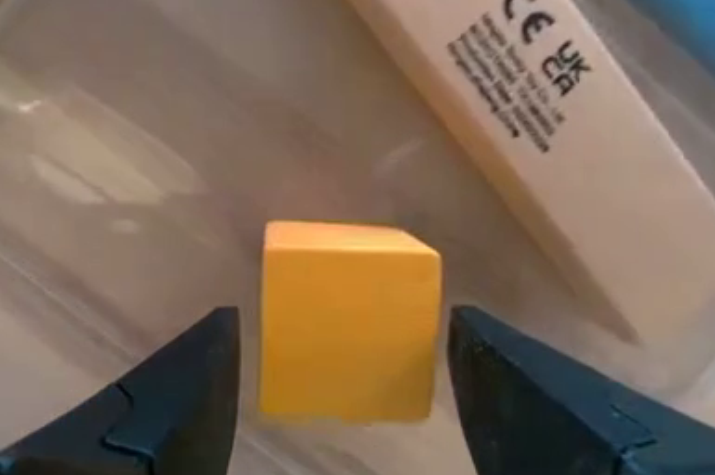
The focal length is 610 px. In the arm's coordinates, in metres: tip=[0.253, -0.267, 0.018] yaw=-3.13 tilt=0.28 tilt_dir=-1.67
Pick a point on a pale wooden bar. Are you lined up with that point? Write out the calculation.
Pale wooden bar: pixel (504, 97)
Going straight down, the gripper lands at: (351, 330)
Error right in the image: about 0.028 m
Error up in the image: about 0.043 m
Image right, in the arm's axes = (cos(yaw), sin(yaw)) = (cos(-3.13), sin(-3.13)) = (-1.000, -0.012)
Image up, in the arm's axes = (-sin(yaw), cos(yaw)) = (0.012, -1.000)
Move = error right * image right + error up * image up = 0.028 * (-1.000, -0.012) + 0.043 * (0.012, -1.000) = (-0.027, -0.043) m
New position = tip + move = (0.253, -0.267) + (-0.027, -0.043) = (0.226, -0.310) m
Length of the move = sqrt((-0.027)^2 + (-0.043)^2) = 0.051 m
Lined up (within 0.02 m)? 0.051 >= 0.02, so no
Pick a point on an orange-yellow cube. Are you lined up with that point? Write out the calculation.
Orange-yellow cube: pixel (350, 305)
Going straight down, the gripper lands at: (351, 330)
Error right in the image: about -0.002 m
Error up in the image: about 0.007 m
Image right, in the arm's axes = (cos(yaw), sin(yaw)) = (cos(-3.13), sin(-3.13)) = (-1.000, -0.012)
Image up, in the arm's axes = (-sin(yaw), cos(yaw)) = (0.012, -1.000)
Move = error right * image right + error up * image up = -0.002 * (-1.000, -0.012) + 0.007 * (0.012, -1.000) = (0.002, -0.007) m
New position = tip + move = (0.253, -0.267) + (0.002, -0.007) = (0.255, -0.274) m
Length of the move = sqrt(0.002^2 + (-0.007)^2) = 0.007 m
Lined up (within 0.02 m)? 0.007 < 0.02, so yes
